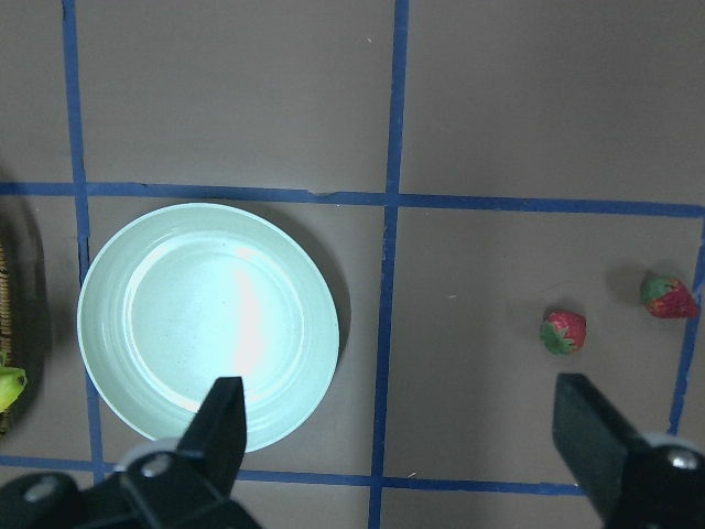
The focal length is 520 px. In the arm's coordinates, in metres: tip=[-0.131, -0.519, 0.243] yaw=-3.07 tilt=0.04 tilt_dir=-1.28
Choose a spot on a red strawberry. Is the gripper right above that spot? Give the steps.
Red strawberry: at (666, 298)
Going straight down, the gripper lands at: (386, 260)
Offset right in the image ≈ 0.203 m
Offset up in the image ≈ -0.028 m
Image right, in the arm's axes = (cos(yaw), sin(yaw)) = (cos(-3.07), sin(-3.07)) = (-0.997, -0.072)
Image up, in the arm's axes = (-sin(yaw), cos(yaw)) = (0.072, -0.997)
Move = offset right * image right + offset up * image up = 0.203 * (-0.997, -0.072) + (-0.028) * (0.072, -0.997) = (-0.204, 0.013) m
Target = tip + move = (-0.131, -0.519) + (-0.204, 0.013) = (-0.335, -0.506) m
Length of the move = sqrt((-0.204)^2 + 0.013^2) = 0.204 m
Lined up (within 0.02 m)? 0.204 >= 0.02, so no
